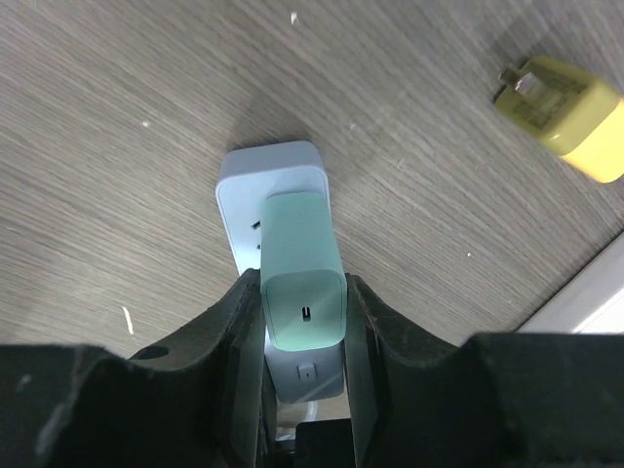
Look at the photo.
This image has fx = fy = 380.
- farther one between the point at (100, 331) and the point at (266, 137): point at (100, 331)
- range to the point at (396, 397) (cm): 6.1
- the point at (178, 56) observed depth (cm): 14.4
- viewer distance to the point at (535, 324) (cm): 25.9
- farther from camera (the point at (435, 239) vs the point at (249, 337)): point at (435, 239)
